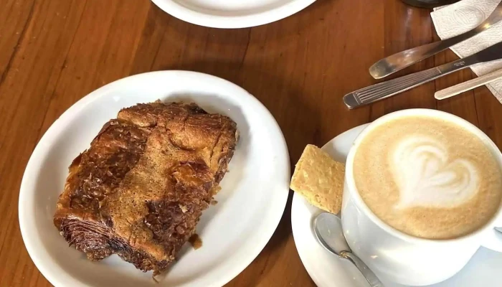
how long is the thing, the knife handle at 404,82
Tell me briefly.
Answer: Looks like 9.5 centimetres.
